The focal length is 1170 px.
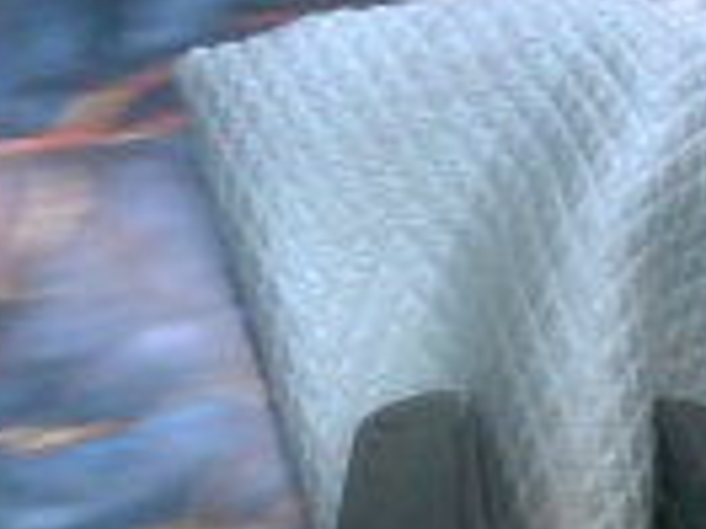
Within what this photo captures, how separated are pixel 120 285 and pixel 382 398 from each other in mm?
41

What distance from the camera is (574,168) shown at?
94 mm

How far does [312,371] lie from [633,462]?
0.030 m

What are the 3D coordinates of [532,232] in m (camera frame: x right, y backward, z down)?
(0.015, -0.094, -0.002)

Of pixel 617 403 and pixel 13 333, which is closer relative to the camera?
pixel 617 403

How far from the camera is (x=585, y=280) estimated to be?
0.089 meters

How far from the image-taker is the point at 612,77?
3.83 inches

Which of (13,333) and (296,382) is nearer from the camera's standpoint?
(296,382)

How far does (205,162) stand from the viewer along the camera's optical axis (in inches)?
4.84

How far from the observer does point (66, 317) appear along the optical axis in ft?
0.411

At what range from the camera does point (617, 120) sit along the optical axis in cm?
9.5

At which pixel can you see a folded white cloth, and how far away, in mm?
(574, 259), 90 mm

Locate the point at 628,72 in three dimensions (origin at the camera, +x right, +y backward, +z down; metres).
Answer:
(0.023, -0.097, -0.016)

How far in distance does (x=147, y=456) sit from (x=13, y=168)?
0.038 meters

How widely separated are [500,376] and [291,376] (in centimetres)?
2.1

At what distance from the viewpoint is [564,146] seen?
9.6 cm

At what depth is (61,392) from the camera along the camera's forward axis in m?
0.121

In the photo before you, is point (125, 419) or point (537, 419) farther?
point (125, 419)
